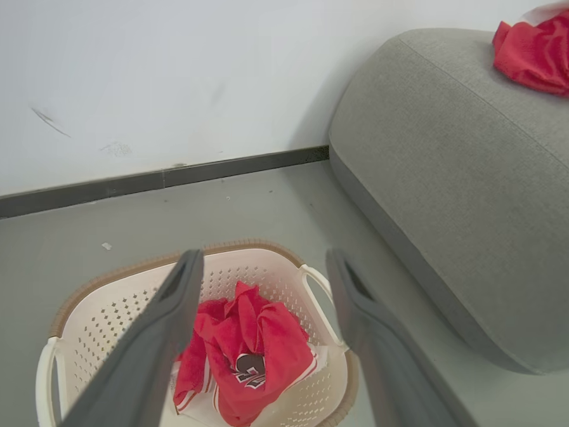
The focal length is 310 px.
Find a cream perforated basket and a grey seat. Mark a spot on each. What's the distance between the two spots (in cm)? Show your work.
Cream perforated basket: pixel (107, 313), depth ≈ 36.5 cm
Grey seat: pixel (488, 186), depth ≈ 40.4 cm
Offset across the image ≈ 50.7 cm
Depth offset = 40.4 - 36.5 = 3.9 cm
Straight-line distance = sqrt(offset across the image^2 + depth offset^2) = sqrt(50.7^2 + 3.9^2) = 50.8 cm
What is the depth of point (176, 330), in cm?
8.1
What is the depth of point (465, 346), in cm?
55.0
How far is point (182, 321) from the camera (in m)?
0.09
